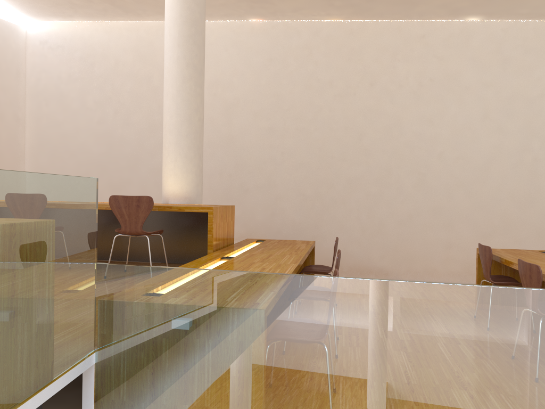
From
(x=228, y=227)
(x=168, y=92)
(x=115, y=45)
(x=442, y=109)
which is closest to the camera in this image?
(x=228, y=227)

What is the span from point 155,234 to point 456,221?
393 centimetres

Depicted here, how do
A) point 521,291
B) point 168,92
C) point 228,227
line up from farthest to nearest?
point 168,92
point 228,227
point 521,291

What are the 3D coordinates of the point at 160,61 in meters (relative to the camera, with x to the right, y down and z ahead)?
(-1.59, -2.03, 6.70)

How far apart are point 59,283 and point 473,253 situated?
5481 mm

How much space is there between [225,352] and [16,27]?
676cm

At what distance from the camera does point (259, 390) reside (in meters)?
1.92

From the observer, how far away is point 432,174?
242 inches

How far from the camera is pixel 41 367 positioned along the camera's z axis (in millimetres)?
1680

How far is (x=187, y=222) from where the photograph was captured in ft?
15.7

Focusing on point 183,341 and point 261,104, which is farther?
point 261,104

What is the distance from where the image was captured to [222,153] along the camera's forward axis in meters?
6.58

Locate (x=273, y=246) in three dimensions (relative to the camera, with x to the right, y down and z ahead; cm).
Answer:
(1, 40, 451)

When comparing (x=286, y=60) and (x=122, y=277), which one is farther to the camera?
(x=286, y=60)

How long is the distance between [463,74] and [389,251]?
247 cm

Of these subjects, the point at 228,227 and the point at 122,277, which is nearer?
the point at 122,277

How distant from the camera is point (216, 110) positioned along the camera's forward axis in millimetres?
6583

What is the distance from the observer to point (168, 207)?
13.3 ft

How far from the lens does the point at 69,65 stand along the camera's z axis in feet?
22.7

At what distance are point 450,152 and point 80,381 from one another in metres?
5.07

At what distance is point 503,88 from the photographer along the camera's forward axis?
5998mm

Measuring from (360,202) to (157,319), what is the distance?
462 centimetres

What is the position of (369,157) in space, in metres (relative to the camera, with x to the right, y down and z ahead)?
(1.29, -0.62, 6.27)
